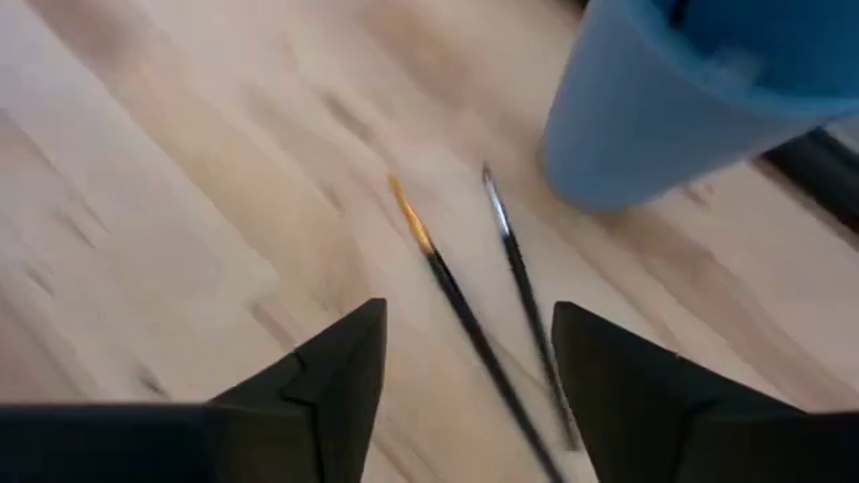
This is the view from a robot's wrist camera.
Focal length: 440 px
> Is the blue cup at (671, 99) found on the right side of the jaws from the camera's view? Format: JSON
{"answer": true}
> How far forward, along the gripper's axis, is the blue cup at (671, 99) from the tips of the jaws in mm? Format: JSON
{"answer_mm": 23}
